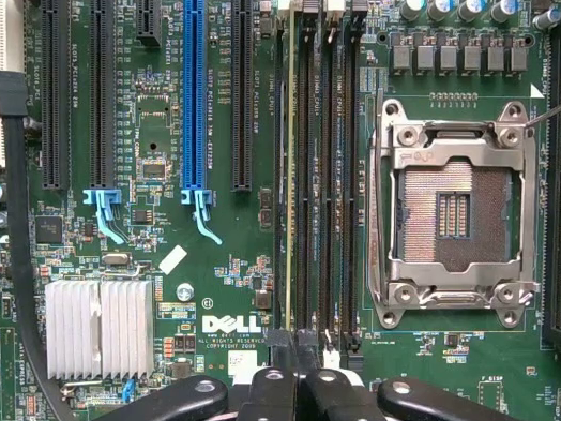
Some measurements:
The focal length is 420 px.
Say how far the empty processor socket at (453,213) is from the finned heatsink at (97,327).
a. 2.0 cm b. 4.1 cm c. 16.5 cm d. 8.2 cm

c

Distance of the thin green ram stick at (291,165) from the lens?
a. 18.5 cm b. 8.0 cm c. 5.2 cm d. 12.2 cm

a

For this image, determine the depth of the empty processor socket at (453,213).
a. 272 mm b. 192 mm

b

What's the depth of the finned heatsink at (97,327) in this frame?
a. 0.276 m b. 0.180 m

b

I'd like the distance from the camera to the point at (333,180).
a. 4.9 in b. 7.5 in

b

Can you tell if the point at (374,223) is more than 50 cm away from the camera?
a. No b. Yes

a

